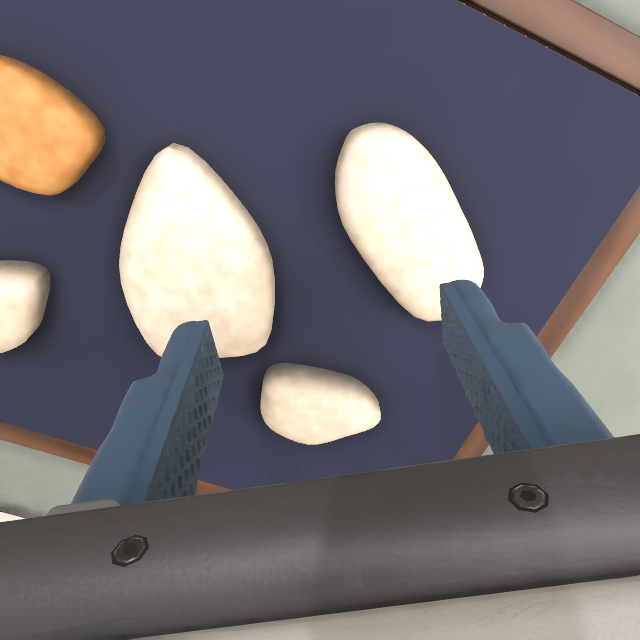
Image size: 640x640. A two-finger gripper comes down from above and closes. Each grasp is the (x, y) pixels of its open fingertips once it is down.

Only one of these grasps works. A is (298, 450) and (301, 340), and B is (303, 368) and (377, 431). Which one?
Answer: A

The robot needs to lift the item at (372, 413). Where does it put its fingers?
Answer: [[314, 448], [327, 346]]

